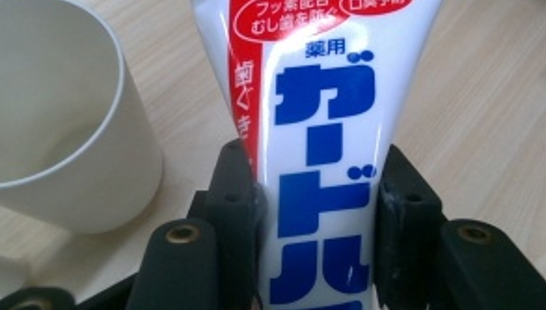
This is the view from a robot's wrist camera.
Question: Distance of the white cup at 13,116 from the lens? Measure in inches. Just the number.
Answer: 7.3

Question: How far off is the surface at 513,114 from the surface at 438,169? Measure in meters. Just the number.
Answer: 0.068

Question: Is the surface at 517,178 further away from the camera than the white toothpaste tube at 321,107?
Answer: Yep.

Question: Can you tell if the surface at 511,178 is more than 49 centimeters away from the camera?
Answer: Nope.

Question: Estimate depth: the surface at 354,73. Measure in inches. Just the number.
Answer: 3.1

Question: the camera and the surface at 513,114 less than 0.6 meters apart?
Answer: Yep.

